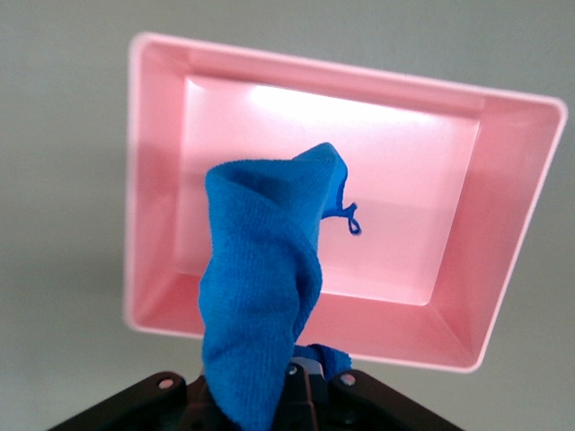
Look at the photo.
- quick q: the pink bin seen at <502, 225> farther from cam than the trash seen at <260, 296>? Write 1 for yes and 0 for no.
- 1
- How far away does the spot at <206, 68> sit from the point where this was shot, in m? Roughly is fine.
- 0.32 m
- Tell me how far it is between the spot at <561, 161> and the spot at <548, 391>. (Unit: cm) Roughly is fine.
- 29 cm
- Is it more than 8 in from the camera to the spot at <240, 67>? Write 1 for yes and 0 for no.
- 1
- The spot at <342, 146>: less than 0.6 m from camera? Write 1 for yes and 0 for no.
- 1
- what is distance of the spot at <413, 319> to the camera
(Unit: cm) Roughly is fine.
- 38 cm
